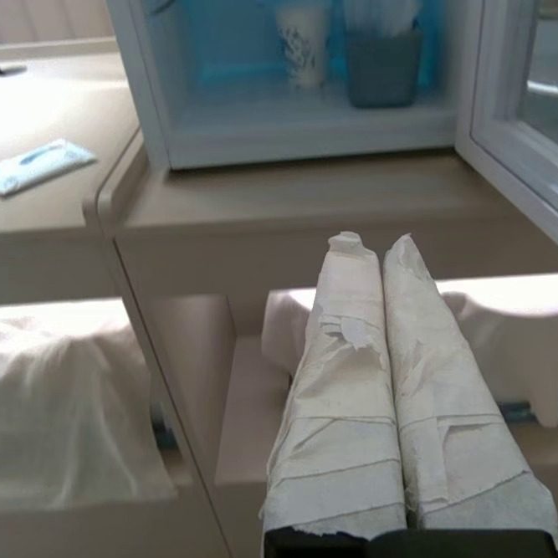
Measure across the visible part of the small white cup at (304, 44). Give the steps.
True size: about 5.2 cm
Edges: (284, 44), (327, 44)
Size in pixels = 327 - 284 = 43 px
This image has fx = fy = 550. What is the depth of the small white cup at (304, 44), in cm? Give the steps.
Distance from the camera = focal length * true size / size in pixels = 550 * 5.2 / 43 = 66.5 cm
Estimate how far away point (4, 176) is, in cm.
64.3
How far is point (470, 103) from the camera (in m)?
0.545
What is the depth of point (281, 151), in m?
0.613
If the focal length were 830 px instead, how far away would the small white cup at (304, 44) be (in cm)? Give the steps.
Distance from the camera = focal length * true size / size in pixels = 830 * 5.2 / 43 = 100.4 cm
